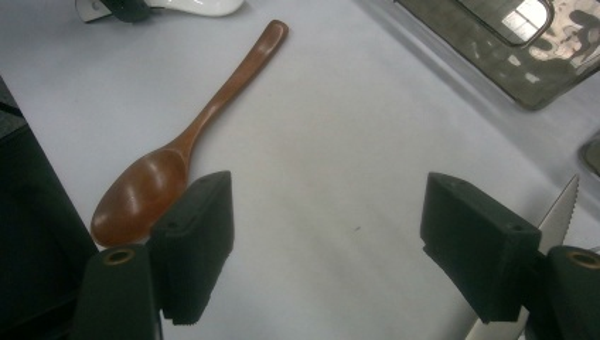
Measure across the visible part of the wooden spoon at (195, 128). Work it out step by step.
Real size: about 18.3 cm
Edge pixels: (102, 244), (281, 22)
Apparent size = sqrt((281 - 102)^2 + (244 - 22)^2) = 285 px
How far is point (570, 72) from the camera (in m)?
0.161
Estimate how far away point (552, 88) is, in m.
0.174
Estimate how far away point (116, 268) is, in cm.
6.1
